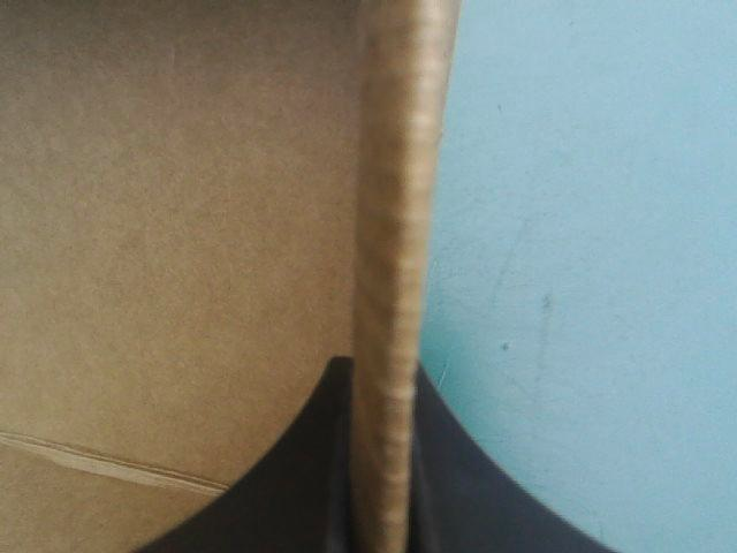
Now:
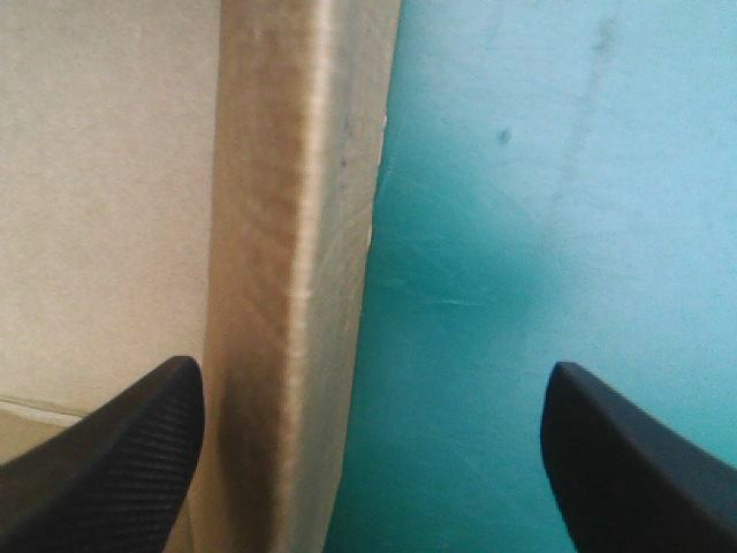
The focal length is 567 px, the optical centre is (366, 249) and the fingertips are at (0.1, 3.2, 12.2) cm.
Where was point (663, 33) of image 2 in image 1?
[575, 300]
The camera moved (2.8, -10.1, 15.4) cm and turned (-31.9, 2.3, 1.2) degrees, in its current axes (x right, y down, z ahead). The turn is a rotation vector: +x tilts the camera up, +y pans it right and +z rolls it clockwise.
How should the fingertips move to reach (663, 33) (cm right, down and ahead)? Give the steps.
In image 1: (575, 300)
Lens distortion: small
With the camera's turn undone = (575, 300) rotated by (31.9, -2.3, -1.2) degrees = (569, -40)
Disparity in x = 569 - 663 = -94 px
Pixels from centre = 569 - 366 = 203 px
Depth = (focal length * move right - pixels from centre * move ahead) / disparity = (567 * 2.8 - 203 * 15.4) / (-94) = (1587.6 - 3126.2) / (-94) = -1538.6 / (-94) = 16.4 cm
Right of the camera = (x - centre x) * depth / focal length = (663 - 366) * 16.4 / 567 = 8.6 cm
Down from the camera = (y - centre y) * depth / focal length = (33 - 249) * 16.4 / 567 = -6.2 cm
Offset = (right, down, depth) - fingertips = (8.6, -6.2, 16.4) - (0.1, 3.2, 12.2) = (8.5, -9.4, 4.2) cm
Between the fingers? no
